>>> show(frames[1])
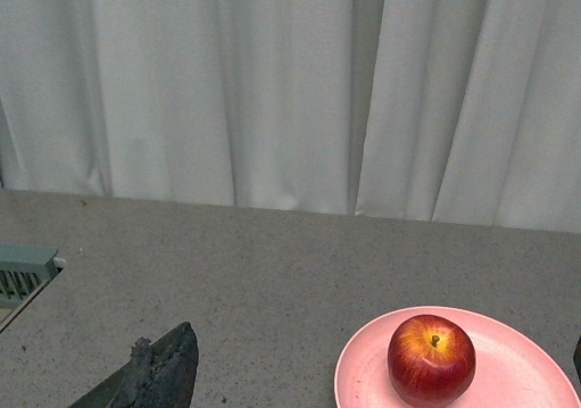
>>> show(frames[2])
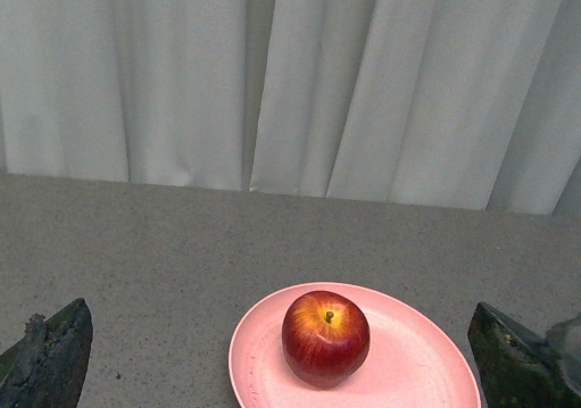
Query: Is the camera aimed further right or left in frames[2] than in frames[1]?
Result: right
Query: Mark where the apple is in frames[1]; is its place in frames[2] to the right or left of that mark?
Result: left
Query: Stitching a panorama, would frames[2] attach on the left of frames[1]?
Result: no
